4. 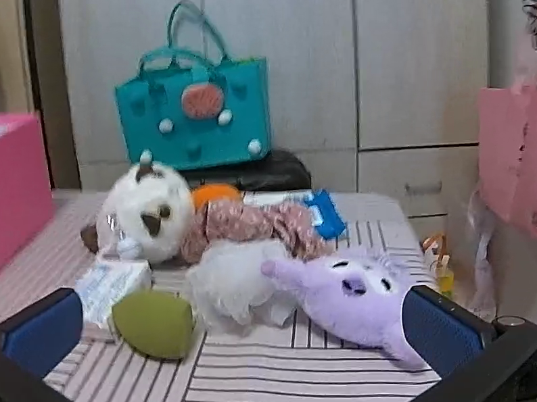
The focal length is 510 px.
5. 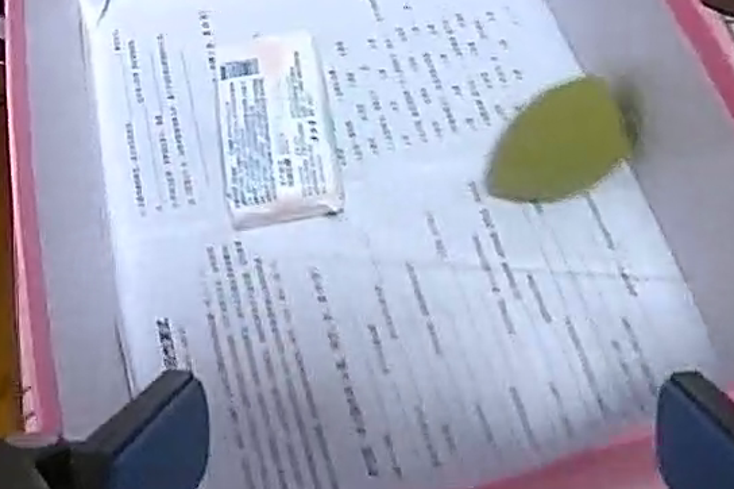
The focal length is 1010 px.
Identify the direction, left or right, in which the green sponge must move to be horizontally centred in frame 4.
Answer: right
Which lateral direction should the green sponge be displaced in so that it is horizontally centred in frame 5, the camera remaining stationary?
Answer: left
